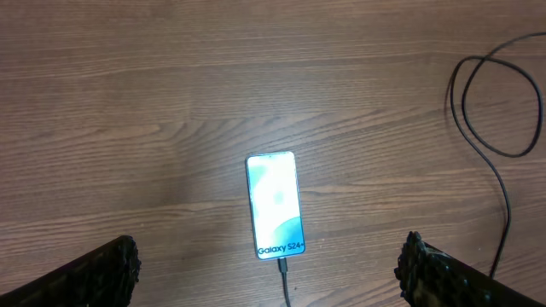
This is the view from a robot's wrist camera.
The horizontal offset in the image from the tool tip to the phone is 0.2 in right.
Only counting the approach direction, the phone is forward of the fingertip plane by 10.3 in.
